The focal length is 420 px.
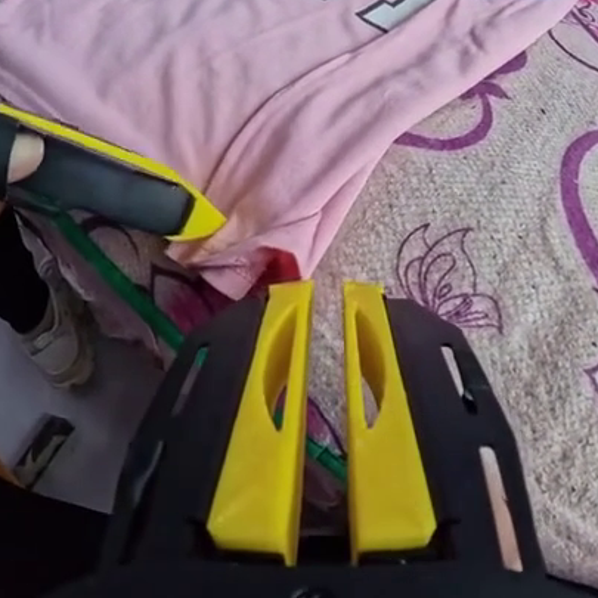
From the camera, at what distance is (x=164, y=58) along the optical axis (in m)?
0.30

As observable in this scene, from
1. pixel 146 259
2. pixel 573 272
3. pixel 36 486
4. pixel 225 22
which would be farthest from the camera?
pixel 36 486

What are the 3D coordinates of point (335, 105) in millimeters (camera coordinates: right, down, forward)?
(26, -140, 282)

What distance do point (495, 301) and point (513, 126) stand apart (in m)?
0.16

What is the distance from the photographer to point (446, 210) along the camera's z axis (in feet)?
0.81

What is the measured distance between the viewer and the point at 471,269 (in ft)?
0.77

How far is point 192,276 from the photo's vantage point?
0.881ft

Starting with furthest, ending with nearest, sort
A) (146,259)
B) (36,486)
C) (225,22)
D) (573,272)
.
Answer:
(36,486), (225,22), (146,259), (573,272)

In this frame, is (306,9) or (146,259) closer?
(146,259)

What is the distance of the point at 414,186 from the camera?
0.829ft

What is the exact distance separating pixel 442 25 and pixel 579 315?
11.92 inches

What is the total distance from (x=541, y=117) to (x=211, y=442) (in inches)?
14.43

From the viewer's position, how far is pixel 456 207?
24.7cm

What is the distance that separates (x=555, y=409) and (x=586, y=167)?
0.20 metres

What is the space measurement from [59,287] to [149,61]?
64.3 centimetres

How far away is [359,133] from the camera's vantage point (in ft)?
0.88

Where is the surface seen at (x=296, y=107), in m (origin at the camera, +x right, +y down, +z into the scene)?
(-0.003, -0.138, 0.281)

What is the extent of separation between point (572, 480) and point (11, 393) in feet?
3.43

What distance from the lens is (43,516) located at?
211mm

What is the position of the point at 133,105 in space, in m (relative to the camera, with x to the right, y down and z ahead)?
(-0.128, -0.147, 0.286)

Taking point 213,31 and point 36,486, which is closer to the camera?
point 213,31

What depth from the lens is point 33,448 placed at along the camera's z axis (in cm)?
72.9
